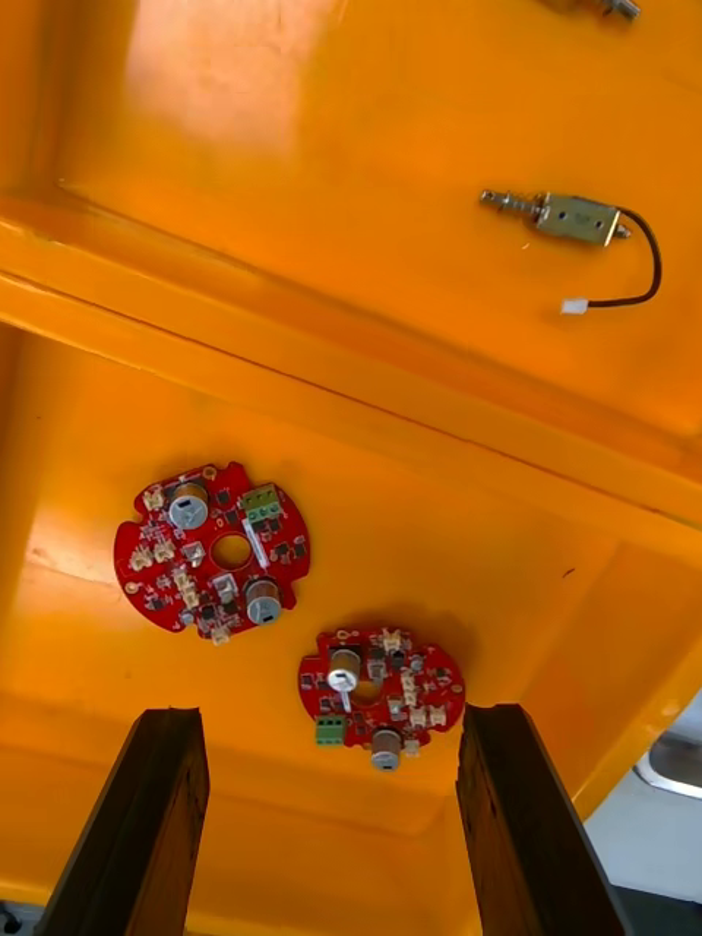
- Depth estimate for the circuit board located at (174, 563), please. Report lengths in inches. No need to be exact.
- 11 inches.
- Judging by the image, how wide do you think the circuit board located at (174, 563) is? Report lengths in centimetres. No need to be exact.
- Something like 9 centimetres.
